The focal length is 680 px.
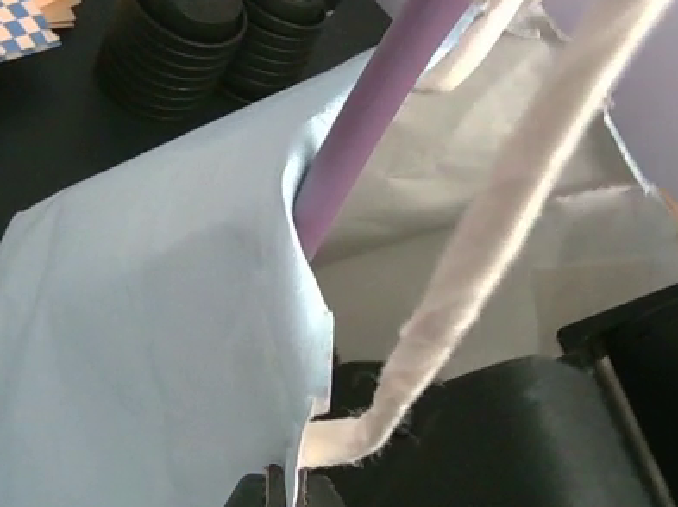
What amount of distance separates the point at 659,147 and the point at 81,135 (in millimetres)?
566

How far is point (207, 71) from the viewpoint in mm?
476

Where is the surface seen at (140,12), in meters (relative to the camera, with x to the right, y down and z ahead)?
(-0.130, -0.158, 0.437)

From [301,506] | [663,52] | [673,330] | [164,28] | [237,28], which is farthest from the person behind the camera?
[663,52]

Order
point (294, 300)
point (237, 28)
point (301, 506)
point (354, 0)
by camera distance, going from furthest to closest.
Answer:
point (354, 0), point (237, 28), point (294, 300), point (301, 506)

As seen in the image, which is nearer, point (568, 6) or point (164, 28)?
point (164, 28)

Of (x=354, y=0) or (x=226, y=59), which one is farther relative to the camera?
(x=354, y=0)

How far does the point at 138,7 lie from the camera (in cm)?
43.7

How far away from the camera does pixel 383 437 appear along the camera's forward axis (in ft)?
0.38

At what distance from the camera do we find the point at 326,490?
82 millimetres

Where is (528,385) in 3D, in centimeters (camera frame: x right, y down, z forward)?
(3.2, 2.3, 11.7)

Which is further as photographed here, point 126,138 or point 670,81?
point 670,81

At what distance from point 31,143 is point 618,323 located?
390mm

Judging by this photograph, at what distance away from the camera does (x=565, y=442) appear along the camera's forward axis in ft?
0.37

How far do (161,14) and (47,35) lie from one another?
85 millimetres

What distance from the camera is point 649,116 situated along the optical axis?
71.1 centimetres

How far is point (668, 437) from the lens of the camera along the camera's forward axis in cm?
17.5

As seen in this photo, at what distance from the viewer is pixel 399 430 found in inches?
4.86

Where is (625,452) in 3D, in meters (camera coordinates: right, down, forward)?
(0.057, 0.040, 0.137)

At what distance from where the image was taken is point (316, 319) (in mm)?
107

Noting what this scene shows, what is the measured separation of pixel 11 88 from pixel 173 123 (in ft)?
0.38

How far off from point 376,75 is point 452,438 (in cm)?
6.4

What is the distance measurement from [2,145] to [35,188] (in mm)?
38
